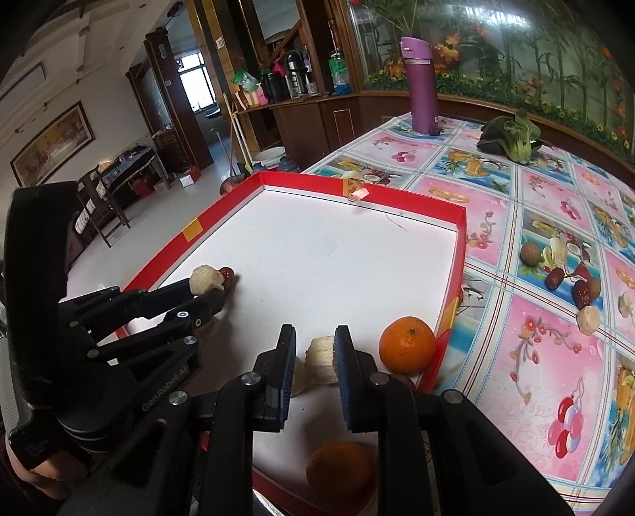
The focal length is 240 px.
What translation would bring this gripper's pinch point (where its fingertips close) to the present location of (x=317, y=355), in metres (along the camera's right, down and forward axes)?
(0.000, 0.012, 0.001)

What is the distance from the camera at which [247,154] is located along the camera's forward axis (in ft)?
6.251

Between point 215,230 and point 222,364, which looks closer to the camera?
point 222,364

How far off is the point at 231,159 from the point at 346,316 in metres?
2.263

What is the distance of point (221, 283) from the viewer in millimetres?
179

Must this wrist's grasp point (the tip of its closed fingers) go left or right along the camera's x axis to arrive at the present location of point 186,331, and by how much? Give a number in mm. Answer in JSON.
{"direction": "left", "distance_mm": 74}

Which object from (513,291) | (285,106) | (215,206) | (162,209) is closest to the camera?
(513,291)

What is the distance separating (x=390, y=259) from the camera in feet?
0.664

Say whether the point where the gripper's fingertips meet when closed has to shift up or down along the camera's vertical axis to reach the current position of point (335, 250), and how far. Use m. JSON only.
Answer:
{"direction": "up", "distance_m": 0.053}

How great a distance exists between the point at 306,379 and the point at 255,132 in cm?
213.7

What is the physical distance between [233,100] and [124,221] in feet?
7.162

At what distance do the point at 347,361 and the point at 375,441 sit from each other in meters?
0.067

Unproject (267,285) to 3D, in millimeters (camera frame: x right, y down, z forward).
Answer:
(-39, 15, 202)

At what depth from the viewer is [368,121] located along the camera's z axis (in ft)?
4.162

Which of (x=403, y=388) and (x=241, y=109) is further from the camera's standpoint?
(x=241, y=109)

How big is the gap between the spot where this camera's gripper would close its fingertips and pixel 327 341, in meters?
0.012

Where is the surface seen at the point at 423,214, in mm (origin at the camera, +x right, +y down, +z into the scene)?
(109, -54, 225)

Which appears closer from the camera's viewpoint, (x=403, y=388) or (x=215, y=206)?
(x=403, y=388)

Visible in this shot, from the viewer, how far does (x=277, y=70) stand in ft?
4.517

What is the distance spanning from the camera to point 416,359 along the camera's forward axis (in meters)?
0.115

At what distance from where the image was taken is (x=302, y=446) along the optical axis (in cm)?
11.2

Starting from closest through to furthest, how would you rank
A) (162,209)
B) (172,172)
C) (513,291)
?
(513,291)
(162,209)
(172,172)

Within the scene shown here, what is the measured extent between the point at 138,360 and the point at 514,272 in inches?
10.98

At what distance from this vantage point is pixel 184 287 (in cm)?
17.2

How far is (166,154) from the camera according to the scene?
3.236 m

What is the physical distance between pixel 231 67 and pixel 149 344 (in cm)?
214.2

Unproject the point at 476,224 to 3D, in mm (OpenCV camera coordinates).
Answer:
(173, -48, 218)
